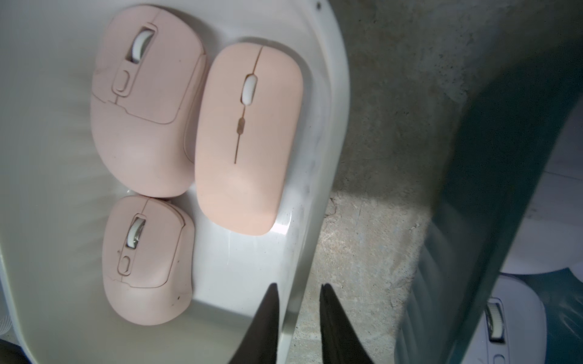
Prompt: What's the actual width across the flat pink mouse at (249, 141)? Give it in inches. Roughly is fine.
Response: I'd say 2 in.

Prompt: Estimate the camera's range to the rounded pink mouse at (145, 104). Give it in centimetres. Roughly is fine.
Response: Depth: 11 cm.

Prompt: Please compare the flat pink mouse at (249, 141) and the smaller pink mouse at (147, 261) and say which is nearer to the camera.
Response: The flat pink mouse, it seems.

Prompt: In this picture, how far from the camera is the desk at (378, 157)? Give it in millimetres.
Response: Approximately 133 mm.

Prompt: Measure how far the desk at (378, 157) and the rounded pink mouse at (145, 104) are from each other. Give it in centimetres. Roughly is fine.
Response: Just about 14 cm.

